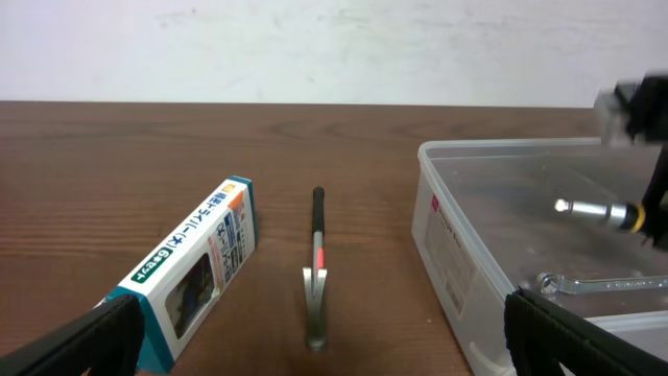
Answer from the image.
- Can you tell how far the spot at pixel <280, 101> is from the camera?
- 23.6 inches
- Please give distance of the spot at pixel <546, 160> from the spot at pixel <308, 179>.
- 10.2 inches
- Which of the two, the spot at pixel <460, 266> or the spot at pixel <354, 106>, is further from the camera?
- the spot at pixel <354, 106>
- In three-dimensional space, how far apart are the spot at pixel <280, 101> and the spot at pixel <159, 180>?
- 10.5 inches
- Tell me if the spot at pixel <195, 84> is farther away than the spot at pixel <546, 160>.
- yes
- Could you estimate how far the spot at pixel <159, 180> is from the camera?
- 16.1 inches
